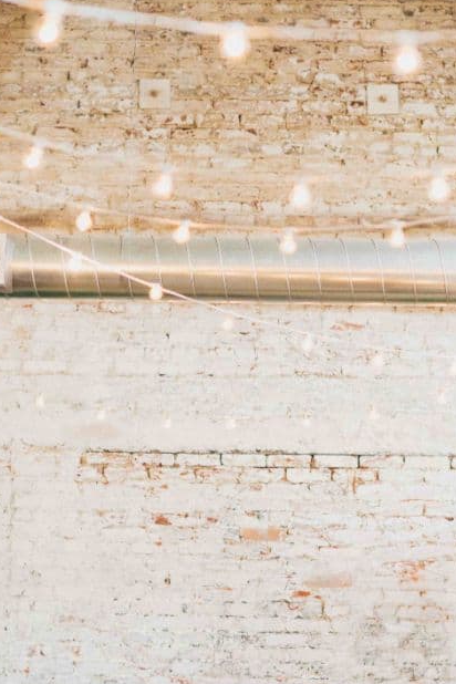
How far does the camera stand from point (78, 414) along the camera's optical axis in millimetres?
5500

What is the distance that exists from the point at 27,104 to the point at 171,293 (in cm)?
163

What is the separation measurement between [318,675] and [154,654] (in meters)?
0.84

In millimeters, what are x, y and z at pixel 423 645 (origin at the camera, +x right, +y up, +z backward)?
(998, -1553, -5217)

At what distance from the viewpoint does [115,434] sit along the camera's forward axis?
5471 millimetres

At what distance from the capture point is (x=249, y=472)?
5.41m

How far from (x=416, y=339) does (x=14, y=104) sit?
100 inches

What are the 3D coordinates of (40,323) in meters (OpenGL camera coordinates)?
(-1.01, 0.10, -5.59)

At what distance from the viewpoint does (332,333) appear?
18.2 ft

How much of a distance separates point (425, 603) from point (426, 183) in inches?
88.2

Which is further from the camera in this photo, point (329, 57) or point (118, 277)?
point (329, 57)

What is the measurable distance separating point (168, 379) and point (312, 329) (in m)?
0.81

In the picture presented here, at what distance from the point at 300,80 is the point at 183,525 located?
2.50 metres

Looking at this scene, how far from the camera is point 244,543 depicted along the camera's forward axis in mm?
5346

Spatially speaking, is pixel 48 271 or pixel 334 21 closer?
pixel 48 271

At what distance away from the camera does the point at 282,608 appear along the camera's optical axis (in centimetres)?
527

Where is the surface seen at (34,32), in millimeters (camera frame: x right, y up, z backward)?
(-1074, 1720, -5866)

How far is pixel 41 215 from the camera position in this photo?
5.68 m

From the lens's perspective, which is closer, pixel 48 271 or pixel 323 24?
pixel 48 271

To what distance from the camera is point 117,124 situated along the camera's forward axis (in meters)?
5.75

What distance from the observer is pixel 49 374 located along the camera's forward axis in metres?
5.54
